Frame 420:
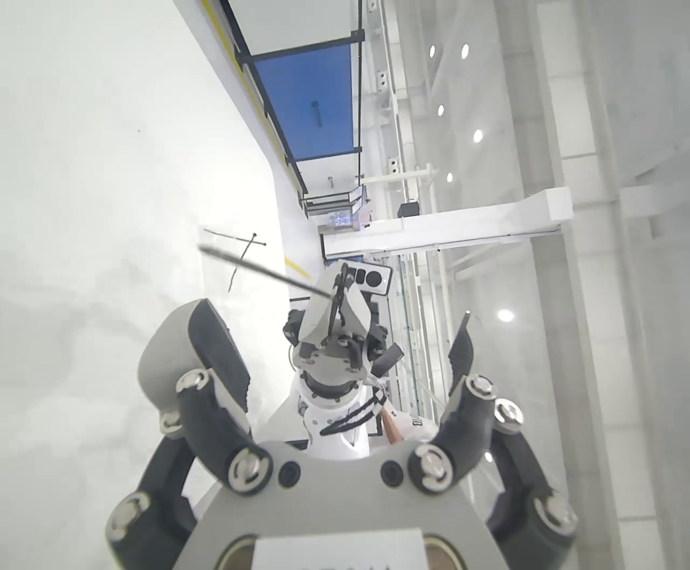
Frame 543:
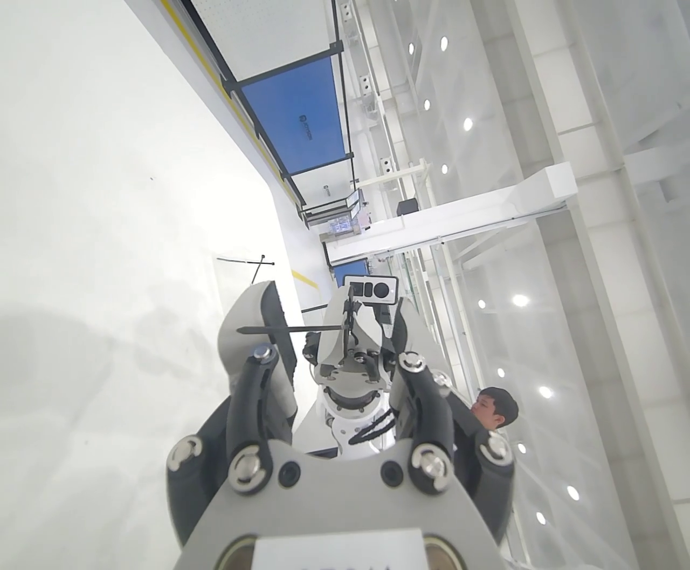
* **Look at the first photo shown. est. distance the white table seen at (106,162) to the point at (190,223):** 108 mm
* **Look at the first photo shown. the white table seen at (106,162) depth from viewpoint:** 193 mm
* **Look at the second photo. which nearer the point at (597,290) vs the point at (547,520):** The point at (597,290)
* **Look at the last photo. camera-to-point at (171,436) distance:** 209 mm
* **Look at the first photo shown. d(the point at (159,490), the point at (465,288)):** 4842 mm
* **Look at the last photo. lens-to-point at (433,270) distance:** 5034 mm
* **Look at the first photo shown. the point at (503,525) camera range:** 62 mm
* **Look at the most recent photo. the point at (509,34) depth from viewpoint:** 2545 mm
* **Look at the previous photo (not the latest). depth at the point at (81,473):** 147 mm
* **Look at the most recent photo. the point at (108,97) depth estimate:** 215 mm
